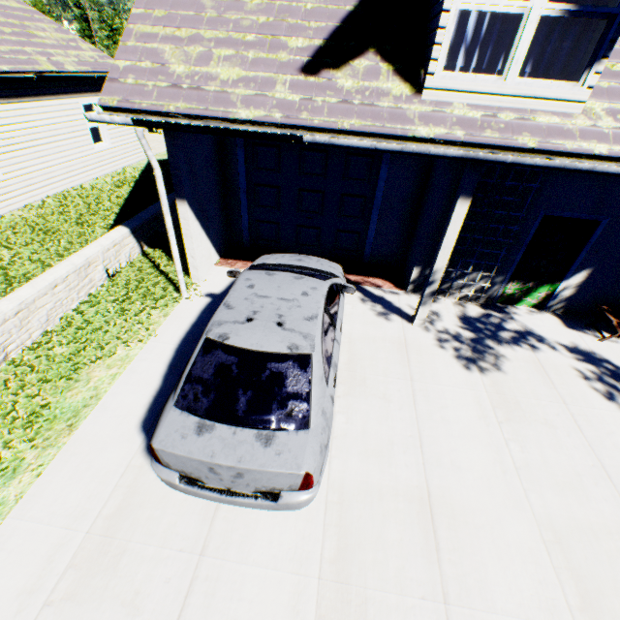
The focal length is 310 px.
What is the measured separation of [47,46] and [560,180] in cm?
1555

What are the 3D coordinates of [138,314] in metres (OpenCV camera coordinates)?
(-3.37, 0.09, 6.08)

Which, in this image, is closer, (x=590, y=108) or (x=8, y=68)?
(x=590, y=108)

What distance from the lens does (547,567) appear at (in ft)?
11.0

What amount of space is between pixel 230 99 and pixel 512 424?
21.0 ft

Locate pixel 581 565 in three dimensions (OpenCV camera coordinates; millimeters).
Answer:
(2970, 2790, 3389)

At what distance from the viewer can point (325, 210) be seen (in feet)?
25.7

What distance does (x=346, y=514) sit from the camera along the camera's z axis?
3.62m

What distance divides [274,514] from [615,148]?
6.29m

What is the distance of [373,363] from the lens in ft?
18.2

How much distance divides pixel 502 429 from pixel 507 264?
3697 mm

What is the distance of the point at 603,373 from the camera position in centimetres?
573

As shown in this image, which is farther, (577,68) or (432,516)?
(577,68)

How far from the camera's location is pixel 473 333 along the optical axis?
251 inches

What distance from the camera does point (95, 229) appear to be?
352 inches

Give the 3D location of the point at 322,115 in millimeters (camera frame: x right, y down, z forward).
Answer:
(169, -2714, 4332)

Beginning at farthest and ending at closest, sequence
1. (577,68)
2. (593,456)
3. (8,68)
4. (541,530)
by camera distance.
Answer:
(8,68) > (593,456) > (577,68) > (541,530)

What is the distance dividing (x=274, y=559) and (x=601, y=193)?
7.75 m

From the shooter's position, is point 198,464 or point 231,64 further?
point 231,64

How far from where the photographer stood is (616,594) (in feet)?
10.5

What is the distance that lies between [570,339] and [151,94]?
8800mm

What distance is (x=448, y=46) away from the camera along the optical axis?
13.1ft

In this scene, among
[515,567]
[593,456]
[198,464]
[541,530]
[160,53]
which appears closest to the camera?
[198,464]
